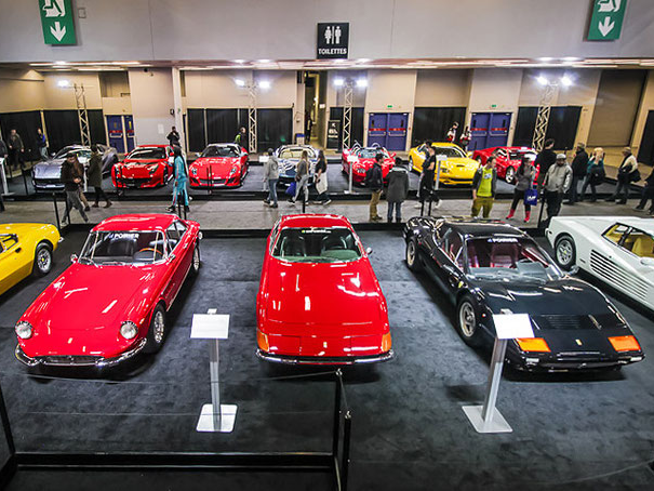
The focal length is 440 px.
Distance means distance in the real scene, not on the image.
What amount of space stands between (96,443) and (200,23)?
982 centimetres

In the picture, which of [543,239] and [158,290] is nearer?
[158,290]

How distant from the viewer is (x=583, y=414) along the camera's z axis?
184 inches

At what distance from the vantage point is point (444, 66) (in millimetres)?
14542

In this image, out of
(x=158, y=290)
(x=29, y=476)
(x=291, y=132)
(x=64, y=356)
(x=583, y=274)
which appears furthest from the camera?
(x=291, y=132)

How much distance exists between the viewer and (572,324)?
17.2 ft

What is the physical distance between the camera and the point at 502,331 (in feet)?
13.3

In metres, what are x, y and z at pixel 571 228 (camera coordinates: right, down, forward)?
(4.64, -0.32, 8.22)

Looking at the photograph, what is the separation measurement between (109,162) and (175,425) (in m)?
13.6

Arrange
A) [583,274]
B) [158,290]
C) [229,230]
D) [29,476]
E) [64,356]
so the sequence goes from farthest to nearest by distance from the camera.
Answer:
[229,230] > [583,274] > [158,290] > [64,356] > [29,476]

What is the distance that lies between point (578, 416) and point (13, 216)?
13.2 meters

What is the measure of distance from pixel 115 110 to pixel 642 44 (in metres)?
20.8

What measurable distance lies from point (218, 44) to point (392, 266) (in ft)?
23.1

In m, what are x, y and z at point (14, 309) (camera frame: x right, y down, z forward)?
(-4.82, 0.99, 6.84)

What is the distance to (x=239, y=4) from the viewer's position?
34.7 ft

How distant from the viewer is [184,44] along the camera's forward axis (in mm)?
10853

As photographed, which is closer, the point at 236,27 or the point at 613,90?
the point at 236,27

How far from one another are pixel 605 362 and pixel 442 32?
8.68 meters

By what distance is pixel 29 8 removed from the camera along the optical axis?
35.7ft

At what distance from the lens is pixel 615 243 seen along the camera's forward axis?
7.36 meters

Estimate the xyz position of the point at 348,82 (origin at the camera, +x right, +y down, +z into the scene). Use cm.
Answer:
(108, -804, 2159)

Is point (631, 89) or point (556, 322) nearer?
point (556, 322)

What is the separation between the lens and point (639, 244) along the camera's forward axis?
705 cm
